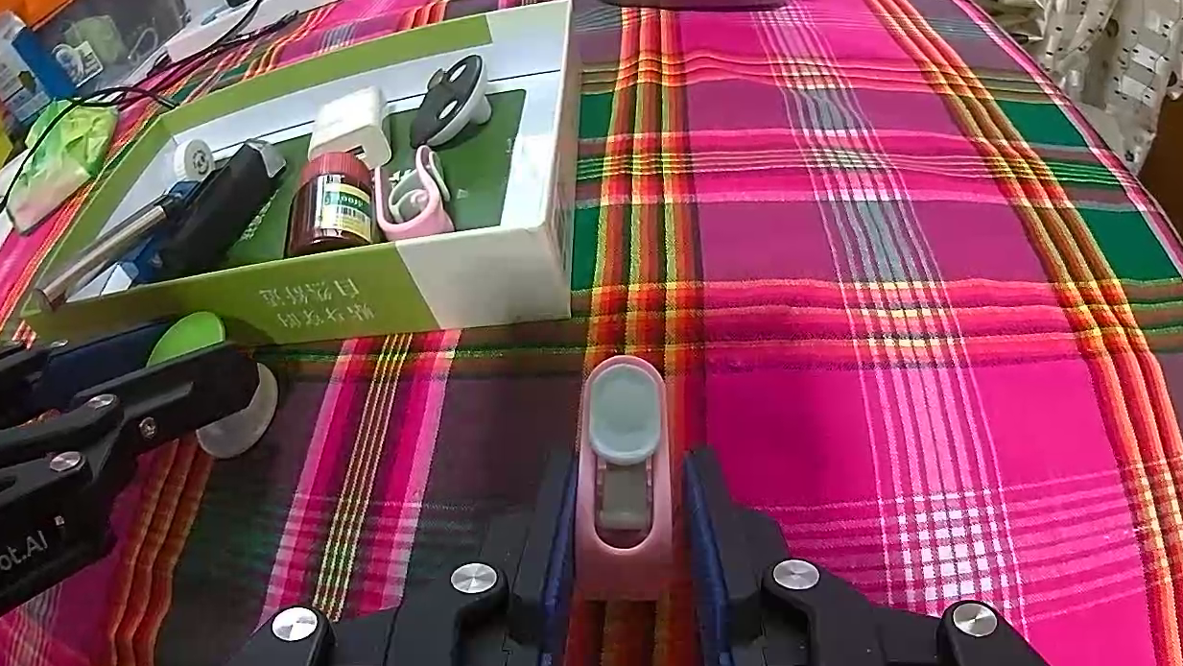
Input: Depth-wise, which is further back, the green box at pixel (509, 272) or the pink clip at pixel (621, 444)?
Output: The green box is farther.
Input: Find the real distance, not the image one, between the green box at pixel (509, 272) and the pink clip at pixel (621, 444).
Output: They're about 2.2 inches apart.
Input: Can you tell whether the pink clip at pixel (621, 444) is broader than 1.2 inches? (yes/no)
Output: no
